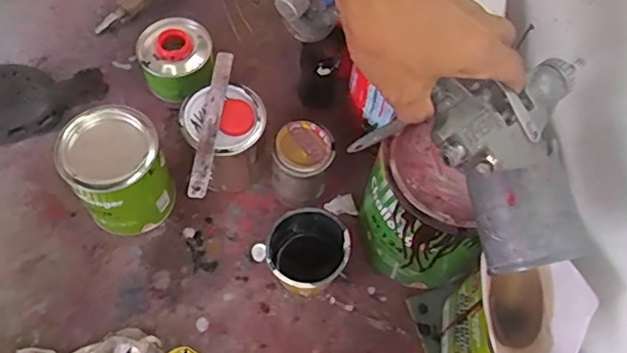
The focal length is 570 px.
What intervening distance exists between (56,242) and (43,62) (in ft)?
0.92

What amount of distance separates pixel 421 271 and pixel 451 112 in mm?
314

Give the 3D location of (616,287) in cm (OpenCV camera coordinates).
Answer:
(27.4, 10.1, 51.3)

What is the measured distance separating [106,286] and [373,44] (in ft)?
1.66

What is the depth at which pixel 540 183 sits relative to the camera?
0.44 m

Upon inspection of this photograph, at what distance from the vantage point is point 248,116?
2.257ft

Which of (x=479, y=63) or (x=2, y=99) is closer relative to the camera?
(x=479, y=63)

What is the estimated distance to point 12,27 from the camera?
84.7 centimetres

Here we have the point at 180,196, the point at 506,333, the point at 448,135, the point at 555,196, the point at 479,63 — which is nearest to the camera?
the point at 479,63

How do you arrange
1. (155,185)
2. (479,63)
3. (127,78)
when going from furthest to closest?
(127,78) → (155,185) → (479,63)

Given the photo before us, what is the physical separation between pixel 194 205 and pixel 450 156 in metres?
0.44

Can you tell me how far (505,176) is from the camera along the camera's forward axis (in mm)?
435

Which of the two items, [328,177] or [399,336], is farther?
[328,177]

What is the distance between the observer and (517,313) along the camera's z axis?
568 millimetres

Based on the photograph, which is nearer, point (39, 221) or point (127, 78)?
point (39, 221)

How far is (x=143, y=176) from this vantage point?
2.071 ft

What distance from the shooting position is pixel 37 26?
0.85 meters

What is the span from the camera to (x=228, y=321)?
27.05 inches

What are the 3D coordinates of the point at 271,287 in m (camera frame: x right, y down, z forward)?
(-0.052, 0.138, 0.705)

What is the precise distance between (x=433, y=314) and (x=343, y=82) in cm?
33.9

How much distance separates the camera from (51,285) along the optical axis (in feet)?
2.25

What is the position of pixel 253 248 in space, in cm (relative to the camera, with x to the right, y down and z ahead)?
(-7.4, 9.0, 70.8)

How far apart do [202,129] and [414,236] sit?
272 millimetres
